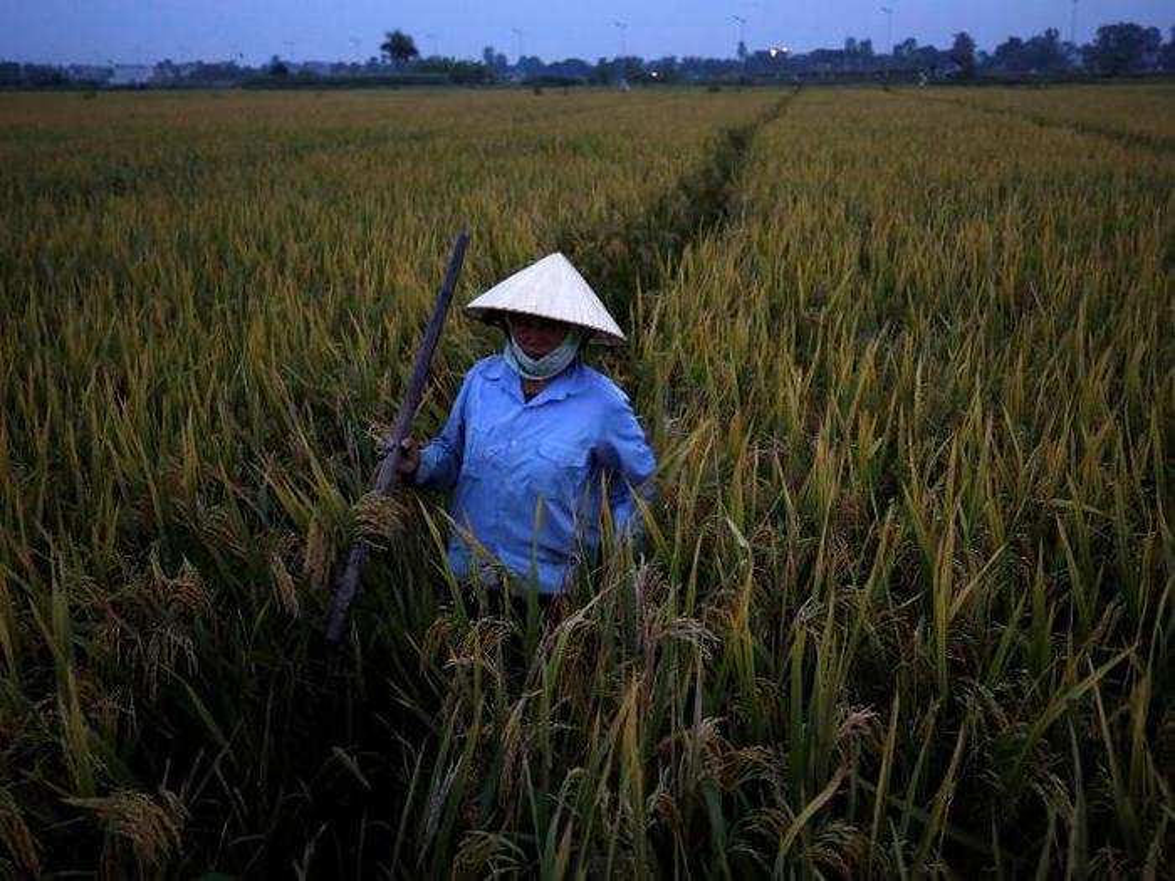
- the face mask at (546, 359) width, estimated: 0.6 feet
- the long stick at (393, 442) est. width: 0.1 feet
